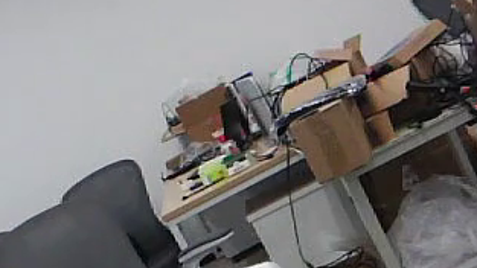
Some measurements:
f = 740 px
**Find the true width of the cardboard box at pixel 336,143. I need it in meters. Just the number.**
0.20

**Tell me how far into the scene the cardboard box at pixel 336,143 sits, measured from the camera. I need it in meters. Just the number.**
2.20

